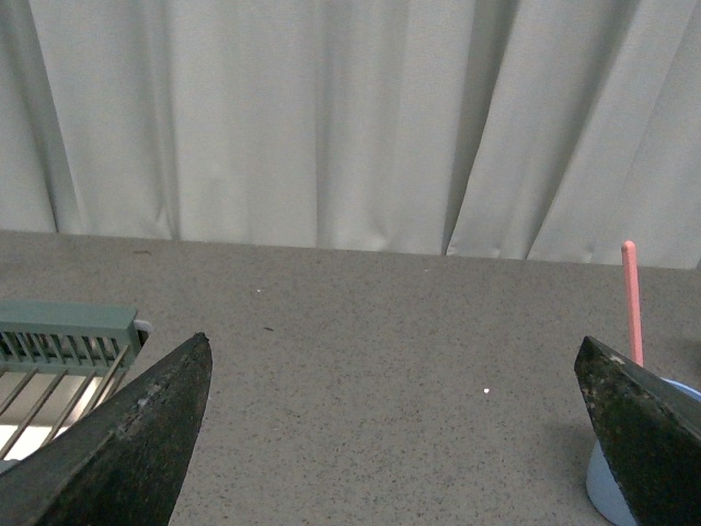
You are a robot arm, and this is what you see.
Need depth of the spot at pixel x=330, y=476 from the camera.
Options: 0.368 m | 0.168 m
0.368 m
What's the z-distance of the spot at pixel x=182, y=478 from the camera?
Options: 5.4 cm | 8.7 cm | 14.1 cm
8.7 cm
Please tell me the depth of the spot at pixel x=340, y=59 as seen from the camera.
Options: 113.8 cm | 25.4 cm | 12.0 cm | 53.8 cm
53.8 cm
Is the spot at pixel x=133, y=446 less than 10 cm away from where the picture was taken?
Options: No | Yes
Yes
